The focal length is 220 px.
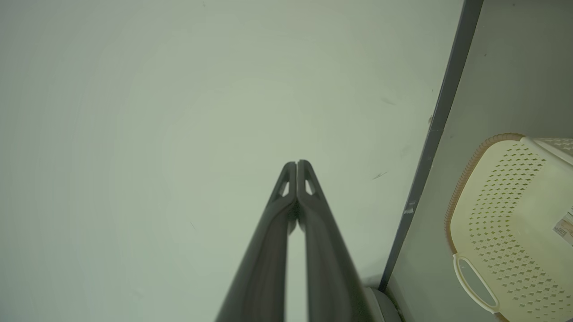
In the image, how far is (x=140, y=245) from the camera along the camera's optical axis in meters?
0.770

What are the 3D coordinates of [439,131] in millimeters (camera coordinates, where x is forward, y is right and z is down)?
(611, 430, -79)

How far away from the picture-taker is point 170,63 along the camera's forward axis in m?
0.445

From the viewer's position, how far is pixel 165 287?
96.6cm

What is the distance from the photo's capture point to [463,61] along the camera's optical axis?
0.499m

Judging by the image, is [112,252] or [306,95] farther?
[112,252]

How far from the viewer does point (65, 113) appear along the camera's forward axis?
47.2 centimetres

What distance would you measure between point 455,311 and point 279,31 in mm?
885

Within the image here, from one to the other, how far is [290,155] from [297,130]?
3.15 inches

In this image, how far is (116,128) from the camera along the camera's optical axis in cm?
51.1

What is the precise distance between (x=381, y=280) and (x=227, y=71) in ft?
4.048

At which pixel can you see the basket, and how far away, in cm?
(505, 210), 41.8 cm

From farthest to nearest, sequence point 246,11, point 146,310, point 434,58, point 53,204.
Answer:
point 146,310, point 53,204, point 434,58, point 246,11

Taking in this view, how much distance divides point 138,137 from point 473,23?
80.4 centimetres

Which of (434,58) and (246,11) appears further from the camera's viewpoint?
(434,58)

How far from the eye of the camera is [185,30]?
41.3 centimetres

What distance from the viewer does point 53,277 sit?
81.2cm

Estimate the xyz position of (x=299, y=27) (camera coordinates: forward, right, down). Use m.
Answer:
(0.430, 0.026, -0.262)
